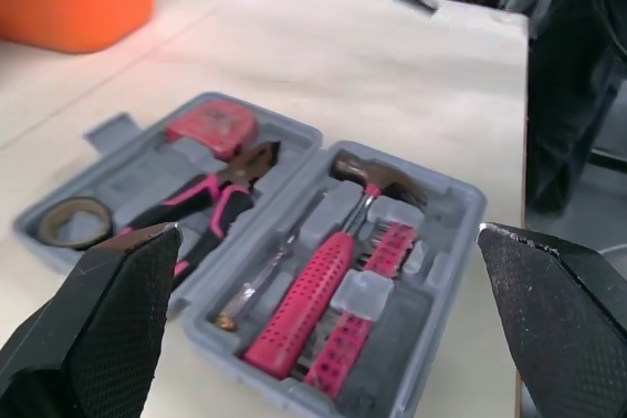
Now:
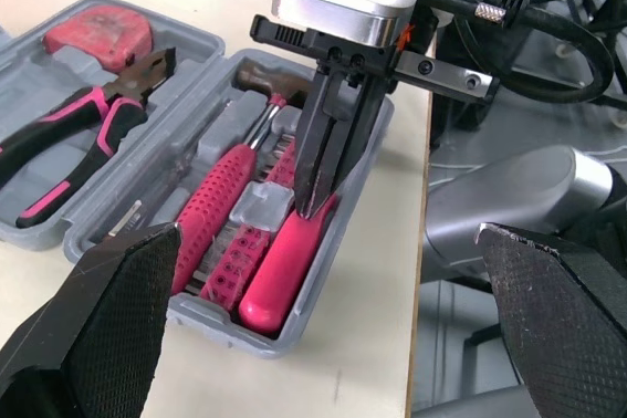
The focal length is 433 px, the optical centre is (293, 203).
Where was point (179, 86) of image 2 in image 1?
[282, 175]
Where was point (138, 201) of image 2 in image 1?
[247, 284]
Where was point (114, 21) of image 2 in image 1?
[224, 115]
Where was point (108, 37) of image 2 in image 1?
[220, 129]
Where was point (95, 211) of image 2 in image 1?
[210, 291]
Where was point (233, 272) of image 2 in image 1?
[337, 360]
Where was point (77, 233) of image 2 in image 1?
[195, 313]
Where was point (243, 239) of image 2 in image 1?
[346, 327]
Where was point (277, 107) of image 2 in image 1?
[371, 197]
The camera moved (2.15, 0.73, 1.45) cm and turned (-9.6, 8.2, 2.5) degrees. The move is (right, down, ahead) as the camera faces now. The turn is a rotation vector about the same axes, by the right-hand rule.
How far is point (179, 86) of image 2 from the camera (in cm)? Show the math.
In image 1: (282, 175)
Lens distortion: small
Without the rotation = (282, 175) rotated by (9.6, -8.2, -2.5) degrees = (215, 102)
Shift in x = 215 - 179 = 36 px
Pixels from centre = 215 - 293 = -78 px
Depth = (focal length × move right - pixels from centre × move ahead) / shift = (433 × 2.15 - (-78) × 1.45) / 36 = (930.95 - (-113.1)) / 36 = 1044.05 / 36 = 29.0 cm
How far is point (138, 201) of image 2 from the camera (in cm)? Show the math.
In image 1: (247, 284)
Lens distortion: small
Without the rotation = (247, 284) rotated by (9.6, -8.2, -2.5) degrees = (186, 215)
Shift in x = 186 - 138 = 48 px
Pixels from centre = 186 - 293 = -107 px
Depth = (focal length × move right - pixels from centre × move ahead) / shift = (433 × 2.15 - (-107) × 1.45) / 48 = (930.95 - (-155.15)) / 48 = 1086.1 / 48 = 22.6 cm
